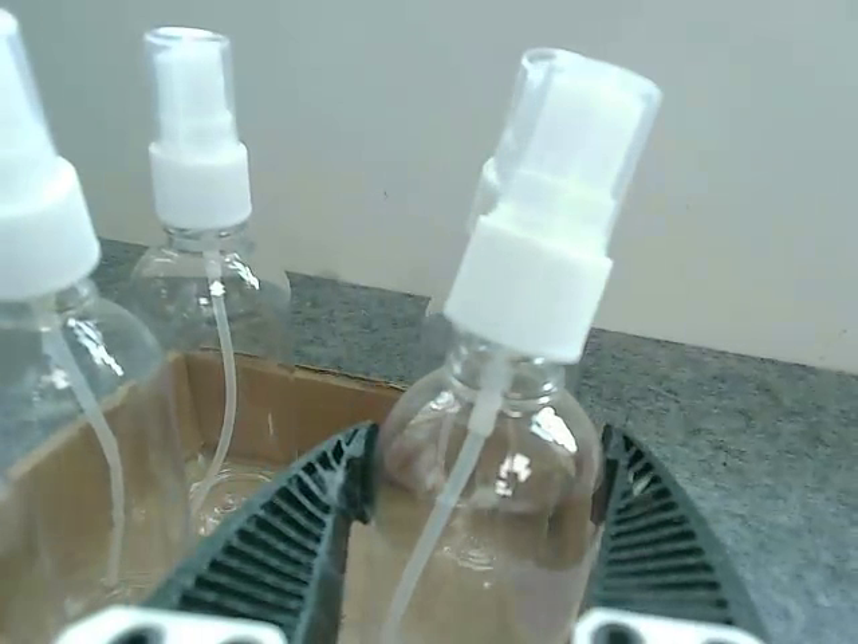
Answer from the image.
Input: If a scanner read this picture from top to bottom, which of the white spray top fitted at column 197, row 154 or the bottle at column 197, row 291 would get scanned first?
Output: The white spray top fitted
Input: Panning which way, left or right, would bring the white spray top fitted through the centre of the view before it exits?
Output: Left
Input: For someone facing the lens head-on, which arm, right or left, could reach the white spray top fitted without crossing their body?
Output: Right
